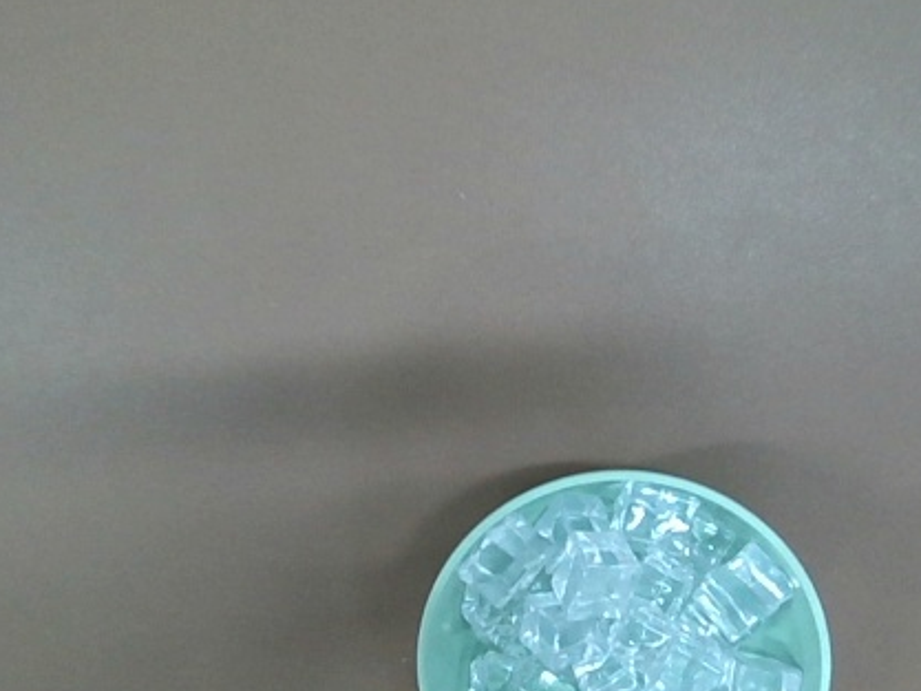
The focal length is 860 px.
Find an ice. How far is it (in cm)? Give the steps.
Position in the image: (740, 592)
Edges: (699, 628), (774, 563)
Span in the image = sqrt((774 - 699)**2 + (628 - 563)**2) = 99 px
Real span ~ 3.4 cm
Distance = focal length * real span / span in the image = 860 * 3.4 / 99 = 29.5 cm
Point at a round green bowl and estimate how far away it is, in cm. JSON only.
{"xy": [794, 636], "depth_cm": 28.1}
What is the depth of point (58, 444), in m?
0.330
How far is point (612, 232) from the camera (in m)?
0.305
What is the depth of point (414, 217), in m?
0.307
